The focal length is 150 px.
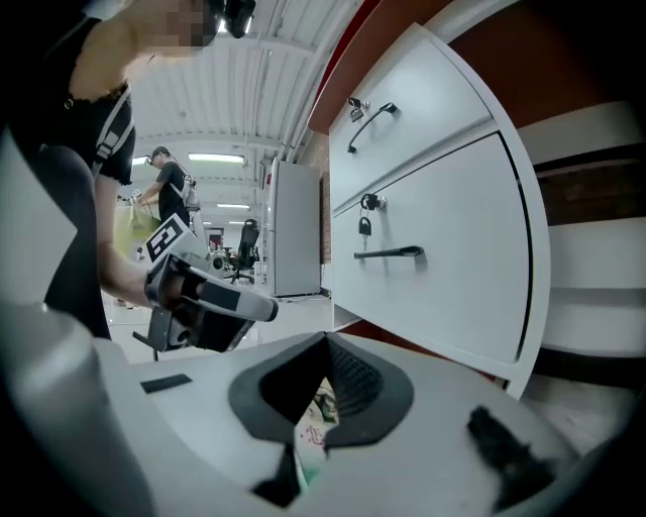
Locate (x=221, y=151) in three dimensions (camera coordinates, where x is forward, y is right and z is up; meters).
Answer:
(2.578, -2.337, 2.379)

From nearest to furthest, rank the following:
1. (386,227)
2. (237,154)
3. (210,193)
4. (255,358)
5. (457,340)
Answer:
(255,358)
(457,340)
(386,227)
(237,154)
(210,193)

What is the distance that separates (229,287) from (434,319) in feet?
0.659

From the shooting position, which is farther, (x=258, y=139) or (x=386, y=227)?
(x=258, y=139)

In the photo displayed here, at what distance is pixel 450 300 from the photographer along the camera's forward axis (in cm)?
11.0

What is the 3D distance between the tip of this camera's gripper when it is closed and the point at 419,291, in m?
0.111

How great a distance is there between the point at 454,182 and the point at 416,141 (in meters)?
0.067

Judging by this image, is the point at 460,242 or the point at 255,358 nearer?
the point at 255,358

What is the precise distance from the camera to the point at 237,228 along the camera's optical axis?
4013 millimetres

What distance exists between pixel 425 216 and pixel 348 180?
0.564 feet

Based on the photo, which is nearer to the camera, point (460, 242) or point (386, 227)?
point (460, 242)

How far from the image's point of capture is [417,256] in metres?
0.146

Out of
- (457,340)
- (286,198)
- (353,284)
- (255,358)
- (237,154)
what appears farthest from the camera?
(237,154)

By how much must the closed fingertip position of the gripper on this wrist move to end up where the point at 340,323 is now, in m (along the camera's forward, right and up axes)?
(0.221, 0.039, -0.093)

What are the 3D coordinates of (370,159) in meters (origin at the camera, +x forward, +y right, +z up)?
(0.200, 0.066, 0.150)

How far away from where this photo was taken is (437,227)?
12.3cm

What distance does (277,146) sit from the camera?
2598mm

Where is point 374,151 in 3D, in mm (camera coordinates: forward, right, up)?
(191, 71, 156)

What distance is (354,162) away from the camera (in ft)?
0.785

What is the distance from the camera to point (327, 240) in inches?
65.53

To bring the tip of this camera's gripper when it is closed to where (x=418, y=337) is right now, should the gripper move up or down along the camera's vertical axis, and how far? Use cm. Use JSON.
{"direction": "down", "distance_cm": 3.1}

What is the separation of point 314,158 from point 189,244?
2.500 m

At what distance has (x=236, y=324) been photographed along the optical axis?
14.9 centimetres

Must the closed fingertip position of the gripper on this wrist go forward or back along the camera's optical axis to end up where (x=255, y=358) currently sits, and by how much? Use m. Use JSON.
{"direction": "back", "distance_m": 0.044}

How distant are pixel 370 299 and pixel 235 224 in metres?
4.757

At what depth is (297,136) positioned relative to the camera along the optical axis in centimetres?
226.6

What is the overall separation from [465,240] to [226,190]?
507.6 cm
